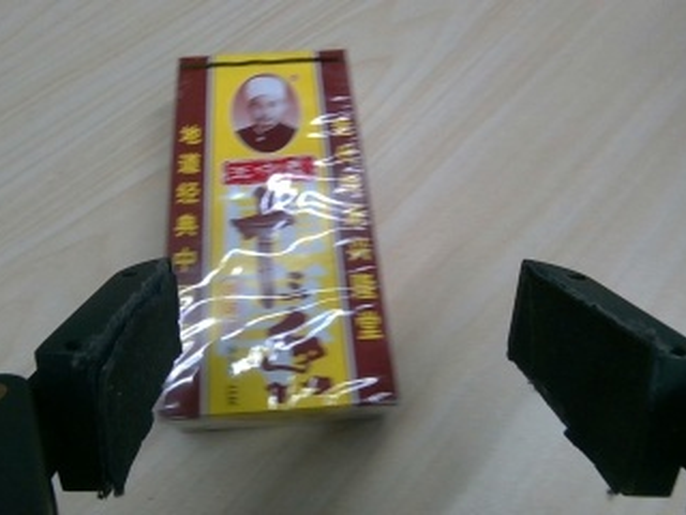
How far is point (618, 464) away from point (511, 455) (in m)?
0.065

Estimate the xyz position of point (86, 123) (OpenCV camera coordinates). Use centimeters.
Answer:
(-10.0, -5.2, 17.2)

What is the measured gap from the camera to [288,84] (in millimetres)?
155

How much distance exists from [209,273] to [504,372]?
9.3cm

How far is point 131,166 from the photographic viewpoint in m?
0.166

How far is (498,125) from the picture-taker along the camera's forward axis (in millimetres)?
186

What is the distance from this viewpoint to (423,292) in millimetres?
154

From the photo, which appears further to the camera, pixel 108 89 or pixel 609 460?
pixel 108 89

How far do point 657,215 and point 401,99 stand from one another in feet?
0.331

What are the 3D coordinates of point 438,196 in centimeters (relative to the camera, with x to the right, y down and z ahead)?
(3.4, -2.2, 17.0)

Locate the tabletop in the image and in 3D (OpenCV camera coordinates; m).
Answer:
(11,129), at (-0.128, -0.049, 0.169)

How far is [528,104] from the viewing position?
19.1cm

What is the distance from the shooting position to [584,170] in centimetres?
17.9

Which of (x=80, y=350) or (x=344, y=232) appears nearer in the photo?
(x=80, y=350)

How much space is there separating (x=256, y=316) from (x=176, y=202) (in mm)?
43

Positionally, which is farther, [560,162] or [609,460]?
[560,162]

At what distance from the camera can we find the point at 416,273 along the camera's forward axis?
157 millimetres

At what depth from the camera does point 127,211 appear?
15.8 cm
